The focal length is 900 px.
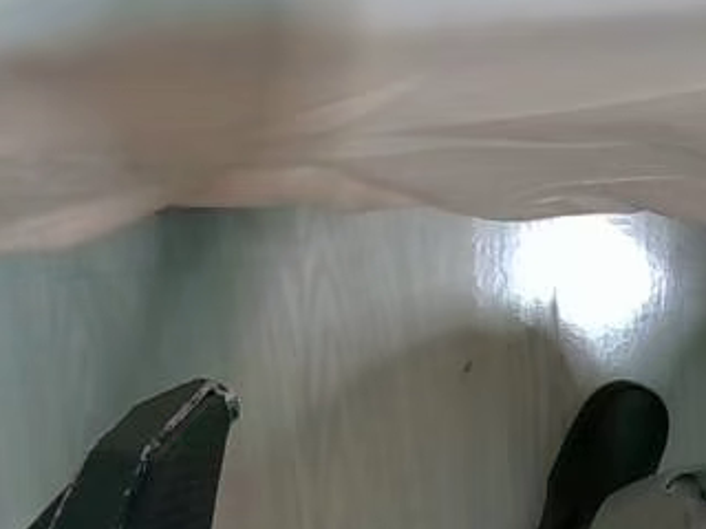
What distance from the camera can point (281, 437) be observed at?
2.134ft

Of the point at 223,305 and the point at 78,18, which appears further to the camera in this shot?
the point at 223,305

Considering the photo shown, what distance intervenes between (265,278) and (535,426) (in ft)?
0.718

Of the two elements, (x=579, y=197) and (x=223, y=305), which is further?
(x=223, y=305)

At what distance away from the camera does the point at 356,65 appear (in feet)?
0.785

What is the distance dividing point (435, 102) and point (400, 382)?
41.4 centimetres

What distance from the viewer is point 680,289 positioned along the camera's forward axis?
2.027 ft

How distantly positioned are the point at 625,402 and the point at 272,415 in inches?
9.89

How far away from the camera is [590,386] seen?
0.628 metres

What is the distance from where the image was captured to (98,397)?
66.6cm

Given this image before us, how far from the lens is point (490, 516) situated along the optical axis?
638 millimetres

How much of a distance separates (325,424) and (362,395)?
34 millimetres

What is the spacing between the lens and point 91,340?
66.5cm

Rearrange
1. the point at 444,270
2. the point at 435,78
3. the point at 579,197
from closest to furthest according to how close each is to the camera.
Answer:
the point at 435,78 < the point at 579,197 < the point at 444,270

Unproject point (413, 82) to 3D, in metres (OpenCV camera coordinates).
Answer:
(0.016, -0.048, 0.242)

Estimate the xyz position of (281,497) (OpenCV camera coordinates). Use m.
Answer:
(-0.051, 0.169, 0.651)

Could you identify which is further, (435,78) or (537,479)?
(537,479)

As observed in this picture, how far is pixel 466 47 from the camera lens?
23.1cm

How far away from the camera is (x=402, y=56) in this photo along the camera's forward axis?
235mm

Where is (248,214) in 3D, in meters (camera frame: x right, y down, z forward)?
(-0.072, -0.034, 0.644)

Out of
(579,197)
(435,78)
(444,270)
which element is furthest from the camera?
(444,270)

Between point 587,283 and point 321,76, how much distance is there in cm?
42.3

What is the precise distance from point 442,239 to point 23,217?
12.51 inches
